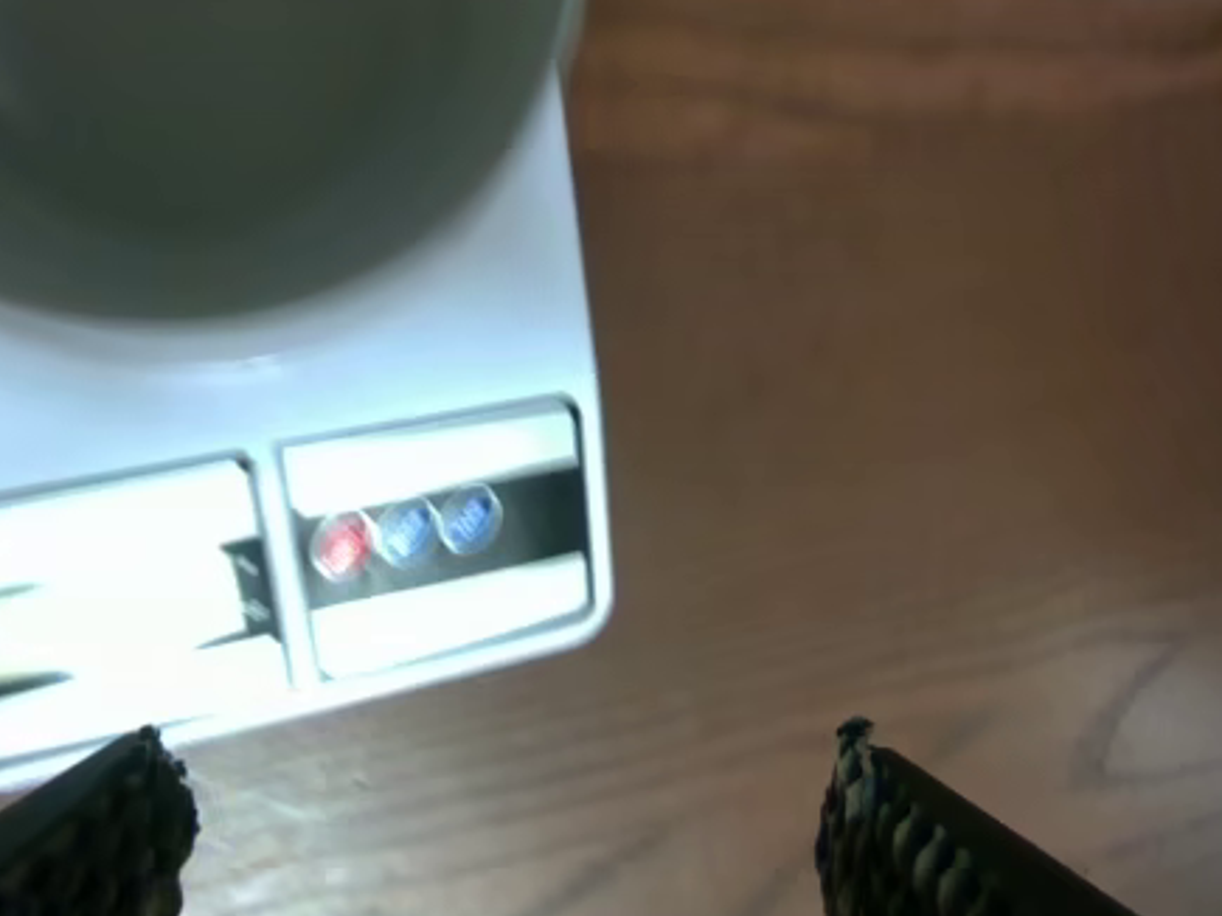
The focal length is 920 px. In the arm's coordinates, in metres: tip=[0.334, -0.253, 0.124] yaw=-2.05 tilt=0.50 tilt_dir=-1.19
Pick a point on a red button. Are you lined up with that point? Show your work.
Red button: pixel (341, 540)
Going straight down, the gripper lands at: (332, 587)
Offset right in the image ≈ 0.001 m
Offset up in the image ≈ 0.011 m
Image right, in the arm's axes = (cos(yaw), sin(yaw)) = (cos(-2.05), sin(-2.05)) = (-0.461, -0.887)
Image up, in the arm's axes = (-sin(yaw), cos(yaw)) = (0.887, -0.461)
Move = offset right × image right + offset up × image up = 0.001 × (-0.461, -0.887) + 0.011 × (0.887, -0.461) = (0.009, -0.006) m
Target = tip + move = (0.334, -0.253) + (0.009, -0.006) = (0.343, -0.259) m
Length of the move = √(0.009² + (-0.006)²) = 0.011 m
Lined up (within 0.02 m)? 0.011 < 0.02, so yes
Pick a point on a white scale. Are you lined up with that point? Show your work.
White scale: pixel (220, 526)
Going straight down, the gripper lands at: (332, 587)
Offset right in the image ≈ -0.023 m
Offset up in the image ≈ 0.015 m
Image right, in the arm's axes = (cos(yaw), sin(yaw)) = (cos(-2.05), sin(-2.05)) = (-0.461, -0.887)
Image up, in the arm's axes = (-sin(yaw), cos(yaw)) = (0.887, -0.461)
Move = offset right × image right + offset up × image up = -0.023 × (-0.461, -0.887) + 0.015 × (0.887, -0.461) = (0.024, 0.013) m
Target = tip + move = (0.334, -0.253) + (0.024, 0.013) = (0.358, -0.240) m
Length of the move = √(0.024² + 0.013²) = 0.027 m
Lined up (within 0.02 m)? 0.027 ≥ 0.02, so no
